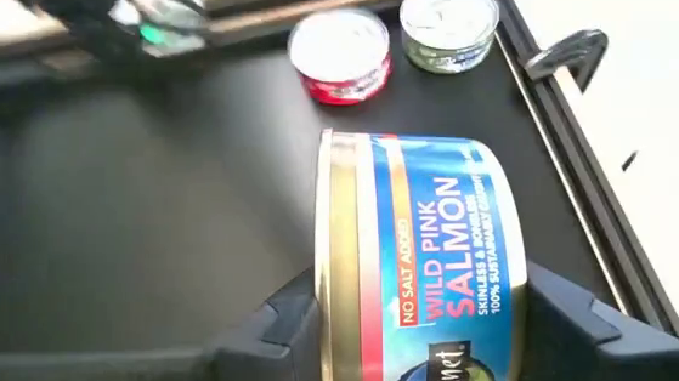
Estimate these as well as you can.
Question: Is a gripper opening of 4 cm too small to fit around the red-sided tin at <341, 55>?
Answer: yes

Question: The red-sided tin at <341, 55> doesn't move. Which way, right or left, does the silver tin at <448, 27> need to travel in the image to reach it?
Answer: left

